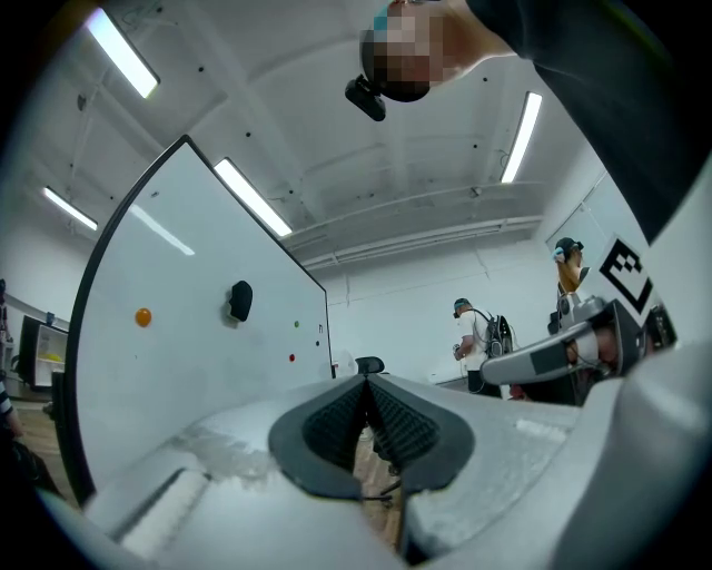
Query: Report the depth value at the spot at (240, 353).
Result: Approx. 43.9cm
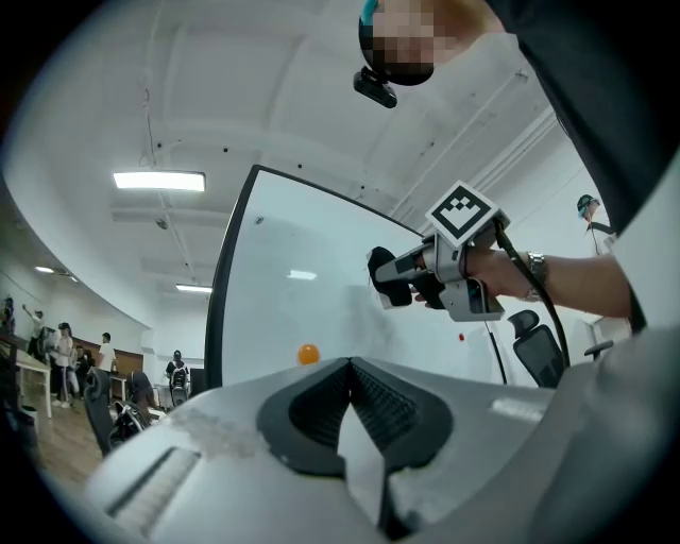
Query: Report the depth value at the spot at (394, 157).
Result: Approx. 204.5cm
